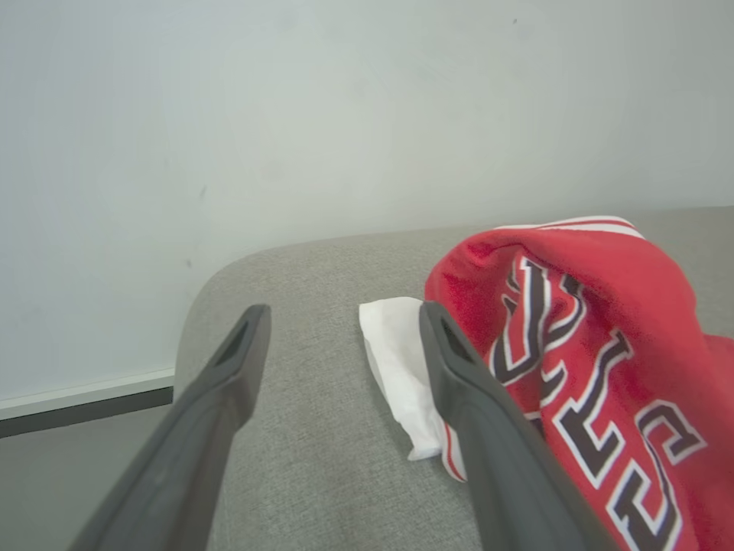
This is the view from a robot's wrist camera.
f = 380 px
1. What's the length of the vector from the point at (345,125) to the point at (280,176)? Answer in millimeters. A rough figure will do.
around 100mm
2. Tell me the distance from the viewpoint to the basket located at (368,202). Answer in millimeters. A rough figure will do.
I can't spot any basket.
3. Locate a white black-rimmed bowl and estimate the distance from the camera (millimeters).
I'd need a view that shows the white black-rimmed bowl, and this one doesn't.
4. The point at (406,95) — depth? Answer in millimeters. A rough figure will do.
around 447mm
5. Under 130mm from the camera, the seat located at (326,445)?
nope
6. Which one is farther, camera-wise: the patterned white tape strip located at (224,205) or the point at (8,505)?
I don't see a patterned white tape strip.
